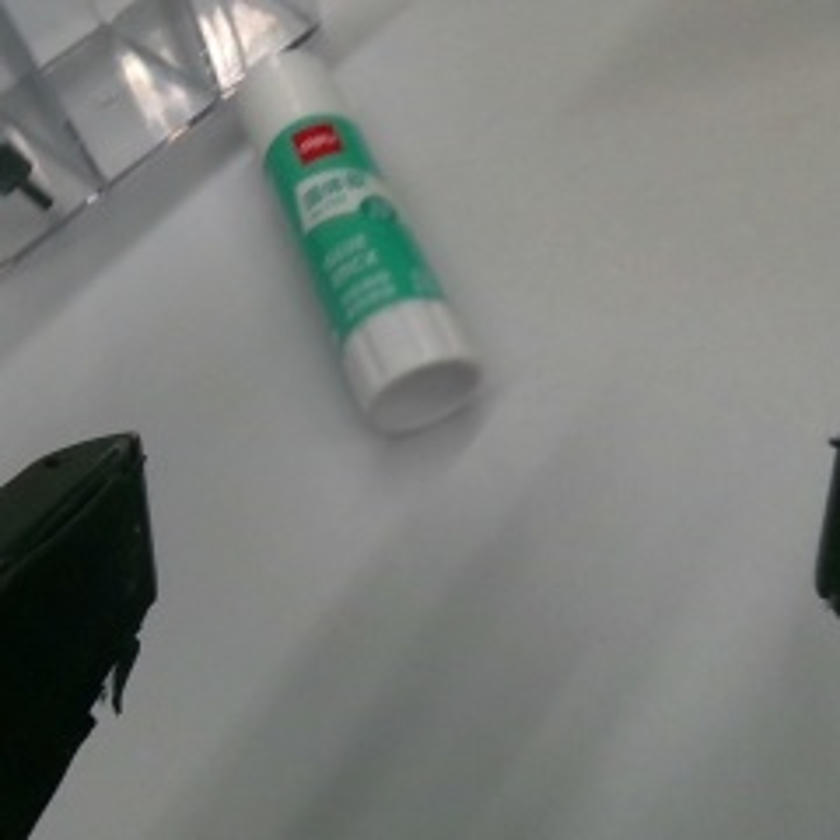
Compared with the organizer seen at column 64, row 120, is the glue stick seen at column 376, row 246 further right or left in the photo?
right
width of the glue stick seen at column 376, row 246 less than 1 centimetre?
no
